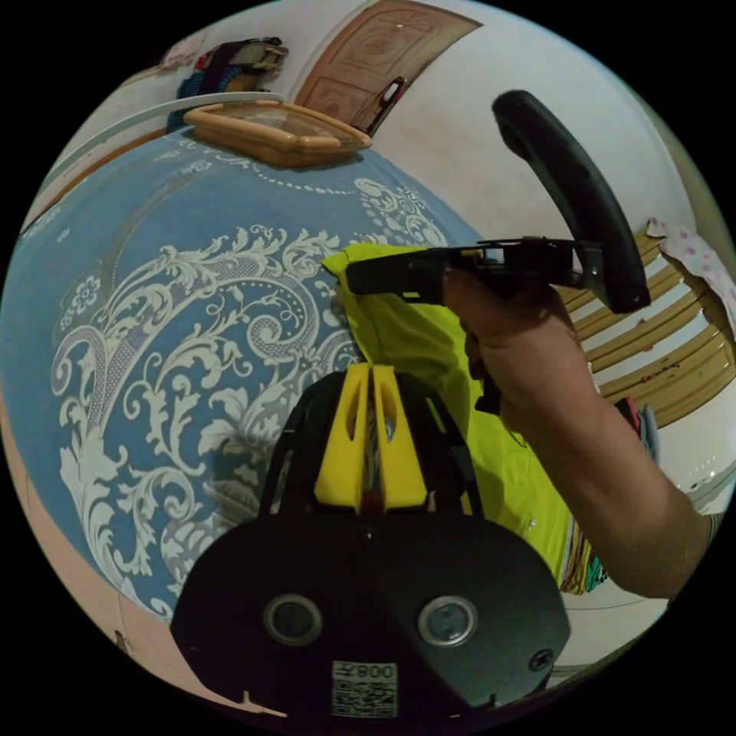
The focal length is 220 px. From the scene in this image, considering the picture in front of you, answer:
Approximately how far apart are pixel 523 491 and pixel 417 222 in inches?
24.93

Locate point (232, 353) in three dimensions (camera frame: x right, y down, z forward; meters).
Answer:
(-0.121, -0.019, 0.167)

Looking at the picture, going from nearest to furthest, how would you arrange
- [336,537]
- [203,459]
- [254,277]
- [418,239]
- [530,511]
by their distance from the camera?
[336,537] → [203,459] → [254,277] → [530,511] → [418,239]

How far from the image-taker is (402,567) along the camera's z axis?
40 millimetres

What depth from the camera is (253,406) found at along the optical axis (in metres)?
0.163

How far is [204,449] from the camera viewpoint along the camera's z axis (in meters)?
0.131

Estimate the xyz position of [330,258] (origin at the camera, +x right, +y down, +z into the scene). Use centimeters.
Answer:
(-5.3, -15.3, 25.9)

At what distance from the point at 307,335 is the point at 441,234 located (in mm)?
503

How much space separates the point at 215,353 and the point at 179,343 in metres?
0.036

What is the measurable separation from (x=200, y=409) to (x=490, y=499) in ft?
1.200

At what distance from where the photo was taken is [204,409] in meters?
0.141

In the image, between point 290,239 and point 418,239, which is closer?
point 290,239

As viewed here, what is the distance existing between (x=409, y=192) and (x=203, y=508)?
812 mm

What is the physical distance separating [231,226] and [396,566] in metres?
0.343

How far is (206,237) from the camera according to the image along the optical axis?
0.600 ft

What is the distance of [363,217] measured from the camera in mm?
343

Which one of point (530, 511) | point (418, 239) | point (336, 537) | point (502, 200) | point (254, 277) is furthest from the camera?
point (502, 200)

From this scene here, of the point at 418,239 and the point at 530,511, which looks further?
the point at 418,239

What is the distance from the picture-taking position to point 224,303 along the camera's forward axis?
0.575 ft

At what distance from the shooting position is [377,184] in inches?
17.39

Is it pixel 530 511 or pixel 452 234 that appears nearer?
pixel 530 511

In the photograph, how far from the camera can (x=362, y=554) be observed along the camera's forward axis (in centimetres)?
4.3

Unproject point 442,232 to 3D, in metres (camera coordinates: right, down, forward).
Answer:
(0.200, -0.391, 0.502)
